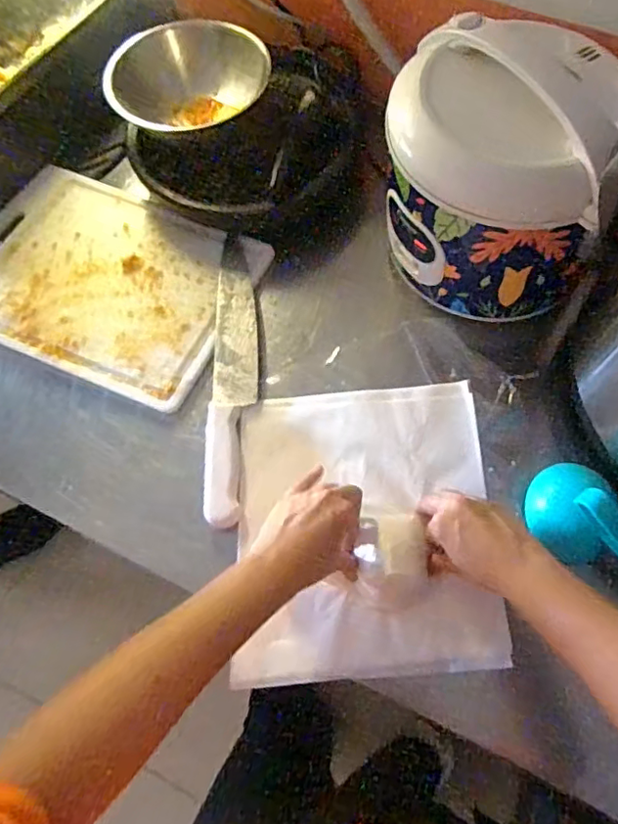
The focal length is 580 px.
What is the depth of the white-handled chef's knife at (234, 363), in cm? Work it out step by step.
Edges: (240, 238), (218, 529)
Actual span across the view ≈ 32.6 cm
Span in pixels = √((240 - 218)² + (529 - 238)²) = 292 px
Depth = focal length × actual span / span in pixels = 580 × 32.6 / 292 = 64.8 cm
